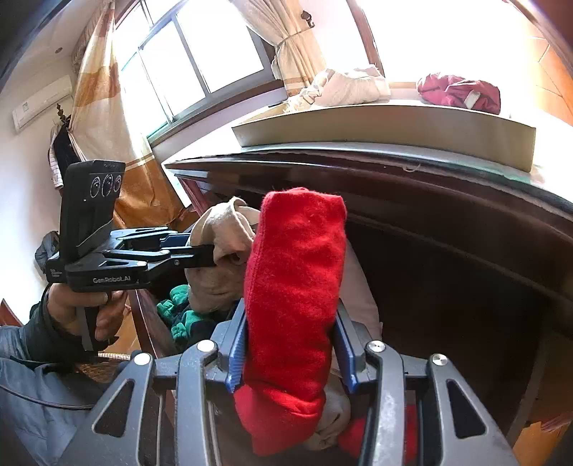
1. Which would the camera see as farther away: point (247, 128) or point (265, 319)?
point (247, 128)
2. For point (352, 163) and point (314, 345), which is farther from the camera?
point (352, 163)
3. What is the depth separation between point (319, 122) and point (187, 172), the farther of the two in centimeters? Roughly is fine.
approx. 22 cm
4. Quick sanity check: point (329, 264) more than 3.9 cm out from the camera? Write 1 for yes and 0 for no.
1
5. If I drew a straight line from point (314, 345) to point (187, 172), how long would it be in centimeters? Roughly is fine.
approx. 40 cm
